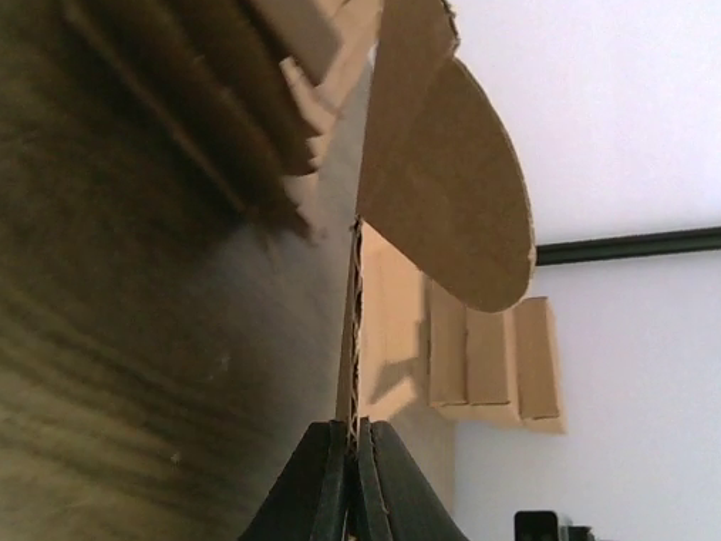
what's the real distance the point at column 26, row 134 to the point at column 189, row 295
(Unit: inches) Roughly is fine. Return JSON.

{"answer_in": 5}

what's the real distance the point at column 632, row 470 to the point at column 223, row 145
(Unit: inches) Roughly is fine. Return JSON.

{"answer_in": 31}

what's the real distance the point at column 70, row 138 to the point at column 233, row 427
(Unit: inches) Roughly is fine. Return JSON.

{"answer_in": 7}

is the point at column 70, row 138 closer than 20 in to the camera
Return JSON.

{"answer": true}

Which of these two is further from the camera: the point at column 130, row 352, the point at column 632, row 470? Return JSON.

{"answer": "point at column 632, row 470"}

